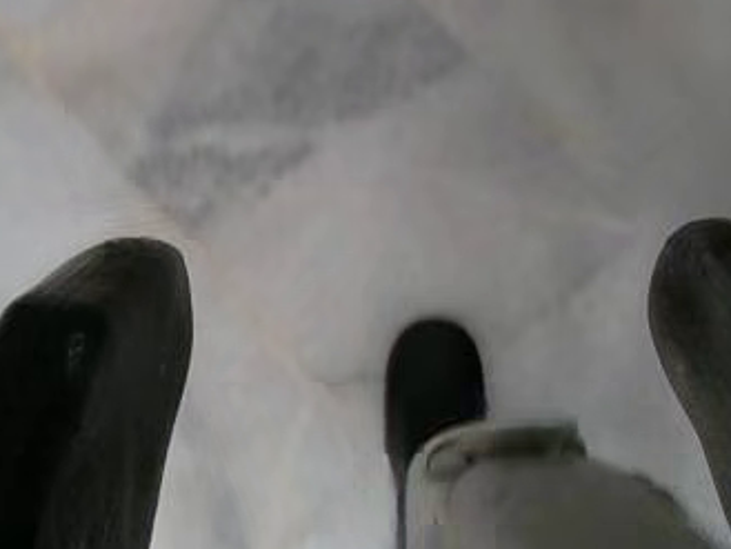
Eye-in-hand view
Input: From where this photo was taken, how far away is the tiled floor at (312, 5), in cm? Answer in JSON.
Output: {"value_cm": 66.4}
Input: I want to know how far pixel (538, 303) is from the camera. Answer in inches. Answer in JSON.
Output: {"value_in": 25.9}
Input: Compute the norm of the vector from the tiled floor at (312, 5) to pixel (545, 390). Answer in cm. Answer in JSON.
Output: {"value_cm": 33.0}
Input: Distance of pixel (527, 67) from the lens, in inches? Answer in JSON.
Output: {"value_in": 25.9}
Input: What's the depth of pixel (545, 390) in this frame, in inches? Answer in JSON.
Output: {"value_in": 25.9}
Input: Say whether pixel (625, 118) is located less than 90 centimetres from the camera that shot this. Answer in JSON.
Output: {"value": true}
